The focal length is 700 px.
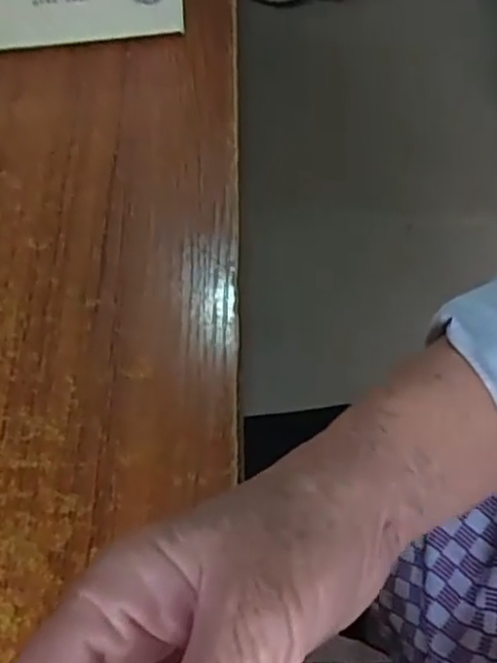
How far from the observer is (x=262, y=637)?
6.65 inches

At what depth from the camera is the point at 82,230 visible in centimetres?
34.7

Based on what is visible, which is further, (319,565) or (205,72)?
(205,72)

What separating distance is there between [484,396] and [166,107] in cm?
25.4

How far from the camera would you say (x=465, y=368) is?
237 mm

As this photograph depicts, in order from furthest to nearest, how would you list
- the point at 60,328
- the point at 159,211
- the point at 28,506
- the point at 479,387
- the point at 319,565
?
the point at 159,211 > the point at 60,328 > the point at 28,506 > the point at 479,387 > the point at 319,565

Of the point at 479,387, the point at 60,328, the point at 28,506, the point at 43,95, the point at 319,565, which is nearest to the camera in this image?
the point at 319,565

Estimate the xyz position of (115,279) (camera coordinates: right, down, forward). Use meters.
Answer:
(-0.062, -0.024, 0.335)

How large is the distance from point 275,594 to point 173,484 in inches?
4.46

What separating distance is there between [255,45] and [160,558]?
1439 millimetres

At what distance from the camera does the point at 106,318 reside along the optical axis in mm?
322

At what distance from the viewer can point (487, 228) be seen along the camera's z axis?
115.4cm

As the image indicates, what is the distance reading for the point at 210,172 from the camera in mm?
374

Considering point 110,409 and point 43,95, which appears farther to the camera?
point 43,95

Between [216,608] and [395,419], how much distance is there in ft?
0.280

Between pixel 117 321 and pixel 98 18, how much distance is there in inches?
7.50

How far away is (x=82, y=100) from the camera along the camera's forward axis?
1.288 feet

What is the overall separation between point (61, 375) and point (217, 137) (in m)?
0.162

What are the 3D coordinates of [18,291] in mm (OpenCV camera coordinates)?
(-105, -18, 328)

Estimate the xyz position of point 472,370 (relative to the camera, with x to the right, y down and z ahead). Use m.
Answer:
(0.076, 0.014, 0.236)

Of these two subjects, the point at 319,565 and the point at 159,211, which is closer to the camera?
the point at 319,565

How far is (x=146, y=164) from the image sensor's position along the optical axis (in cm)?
37.7

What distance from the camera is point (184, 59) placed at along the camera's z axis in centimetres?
41.9
